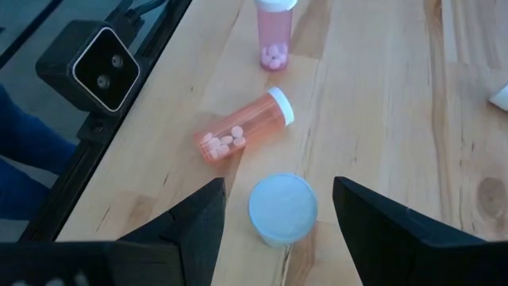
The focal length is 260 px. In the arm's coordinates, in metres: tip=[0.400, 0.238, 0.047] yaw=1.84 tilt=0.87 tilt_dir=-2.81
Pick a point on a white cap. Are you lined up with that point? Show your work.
White cap: pixel (283, 208)
Going straight down, the gripper lands at: (283, 186)
Error right in the image ≈ 0.000 m
Error up in the image ≈ -0.012 m
Image right, in the arm's axes = (cos(yaw), sin(yaw)) = (cos(1.84), sin(1.84)) = (-0.266, 0.964)
Image up, in the arm's axes = (-sin(yaw), cos(yaw)) = (-0.964, -0.266)
Move = error right * image right + error up * image up = 0.000 * (-0.266, 0.964) + (-0.012) * (-0.964, -0.266) = (0.012, 0.003) m
Target = tip + move = (0.400, 0.238) + (0.012, 0.003) = (0.412, 0.241) m
Length of the move = sqrt(0.012^2 + 0.003^2) = 0.012 m
Lined up (within 0.02 m)? 0.012 < 0.02, so yes
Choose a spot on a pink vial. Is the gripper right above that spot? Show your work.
Pink vial: pixel (274, 32)
Going straight down, the gripper lands at: (283, 186)
Error right in the image ≈ -0.001 m
Error up in the image ≈ 0.109 m
Image right, in the arm's axes = (cos(yaw), sin(yaw)) = (cos(1.84), sin(1.84)) = (-0.266, 0.964)
Image up, in the arm's axes = (-sin(yaw), cos(yaw)) = (-0.964, -0.266)
Move = error right * image right + error up * image up = -0.001 * (-0.266, 0.964) + 0.109 * (-0.964, -0.266) = (-0.105, -0.030) m
Target = tip + move = (0.400, 0.238) + (-0.105, -0.030) = (0.295, 0.208) m
Length of the move = sqrt((-0.105)^2 + (-0.030)^2) = 0.109 m
Lined up (within 0.02 m)? 0.109 >= 0.02, so no
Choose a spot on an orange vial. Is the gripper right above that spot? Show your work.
Orange vial: pixel (242, 131)
Going straight down, the gripper lands at: (283, 186)
Error right in the image ≈ -0.024 m
Error up in the image ≈ 0.052 m
Image right, in the arm's axes = (cos(yaw), sin(yaw)) = (cos(1.84), sin(1.84)) = (-0.266, 0.964)
Image up, in the arm's axes = (-sin(yaw), cos(yaw)) = (-0.964, -0.266)
Move = error right * image right + error up * image up = -0.024 * (-0.266, 0.964) + 0.052 * (-0.964, -0.266) = (-0.044, -0.037) m
Target = tip + move = (0.400, 0.238) + (-0.044, -0.037) = (0.356, 0.201) m
Length of the move = sqrt((-0.044)^2 + (-0.037)^2) = 0.057 m
Lined up (within 0.02 m)? 0.057 >= 0.02, so no
